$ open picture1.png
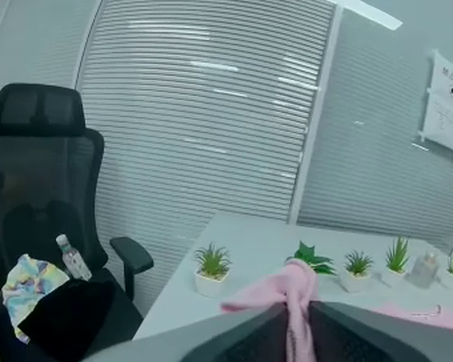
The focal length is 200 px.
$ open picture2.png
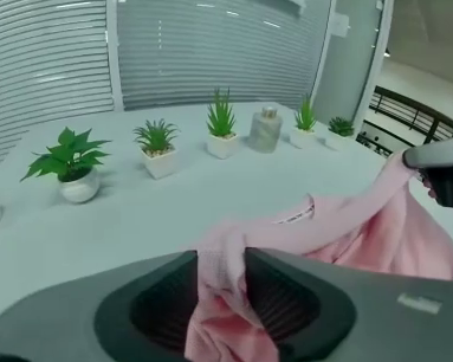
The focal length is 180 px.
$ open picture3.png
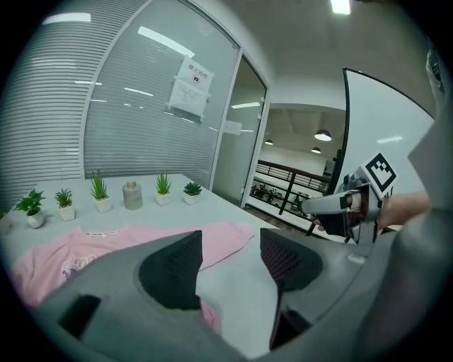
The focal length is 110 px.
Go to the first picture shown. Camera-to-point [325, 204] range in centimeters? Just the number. 78.0
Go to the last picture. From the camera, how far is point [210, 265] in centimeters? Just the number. 19.2
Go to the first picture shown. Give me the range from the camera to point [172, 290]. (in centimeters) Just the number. 34.9
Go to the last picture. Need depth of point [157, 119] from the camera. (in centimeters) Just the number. 61.1
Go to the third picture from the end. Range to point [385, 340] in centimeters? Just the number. 4.3
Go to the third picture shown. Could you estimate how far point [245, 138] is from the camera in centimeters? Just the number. 170.1
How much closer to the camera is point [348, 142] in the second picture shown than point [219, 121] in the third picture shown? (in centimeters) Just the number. 52.4
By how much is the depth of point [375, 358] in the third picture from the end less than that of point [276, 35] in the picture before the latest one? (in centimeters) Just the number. 64.3
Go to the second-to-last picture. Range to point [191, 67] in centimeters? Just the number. 61.2
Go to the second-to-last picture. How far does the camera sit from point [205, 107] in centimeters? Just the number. 63.0
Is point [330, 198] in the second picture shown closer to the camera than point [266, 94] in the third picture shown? yes
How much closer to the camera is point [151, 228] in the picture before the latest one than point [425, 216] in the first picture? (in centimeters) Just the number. 48.1
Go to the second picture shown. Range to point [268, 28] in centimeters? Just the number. 64.5
